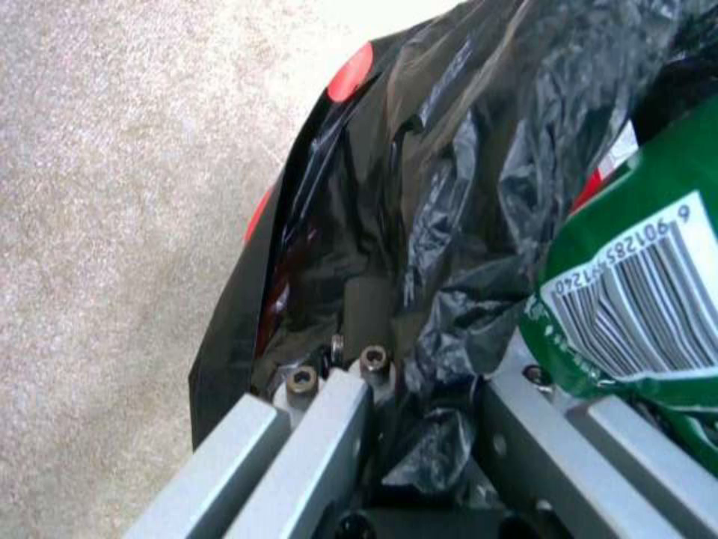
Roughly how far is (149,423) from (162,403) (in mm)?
17

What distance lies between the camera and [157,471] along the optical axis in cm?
35.2

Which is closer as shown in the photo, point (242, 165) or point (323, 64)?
point (242, 165)

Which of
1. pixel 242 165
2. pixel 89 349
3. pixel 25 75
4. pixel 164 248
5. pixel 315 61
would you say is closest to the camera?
pixel 25 75

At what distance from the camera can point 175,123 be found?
1.220ft

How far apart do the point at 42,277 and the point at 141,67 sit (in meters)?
0.162

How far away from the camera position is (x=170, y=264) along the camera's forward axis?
0.365m

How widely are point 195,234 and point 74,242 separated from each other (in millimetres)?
104

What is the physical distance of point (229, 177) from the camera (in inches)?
16.13

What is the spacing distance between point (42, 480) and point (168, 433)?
95 mm

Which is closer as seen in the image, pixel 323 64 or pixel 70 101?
pixel 70 101

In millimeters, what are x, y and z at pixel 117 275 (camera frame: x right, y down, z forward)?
(-220, 5, 333)

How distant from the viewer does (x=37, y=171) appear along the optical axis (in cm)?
28.6

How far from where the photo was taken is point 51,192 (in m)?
0.292

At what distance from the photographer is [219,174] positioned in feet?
1.319

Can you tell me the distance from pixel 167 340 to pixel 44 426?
0.339 feet

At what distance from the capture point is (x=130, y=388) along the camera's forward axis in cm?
33.9

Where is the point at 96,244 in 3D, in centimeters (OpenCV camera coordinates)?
(-22.9, -1.6, 31.8)

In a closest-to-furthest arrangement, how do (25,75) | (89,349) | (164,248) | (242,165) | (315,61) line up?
(25,75), (89,349), (164,248), (242,165), (315,61)

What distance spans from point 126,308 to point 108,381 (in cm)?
5.1

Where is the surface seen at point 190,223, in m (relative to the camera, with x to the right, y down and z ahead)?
(-0.175, -0.035, 0.380)

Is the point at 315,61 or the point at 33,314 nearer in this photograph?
the point at 33,314

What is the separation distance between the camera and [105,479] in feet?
1.063
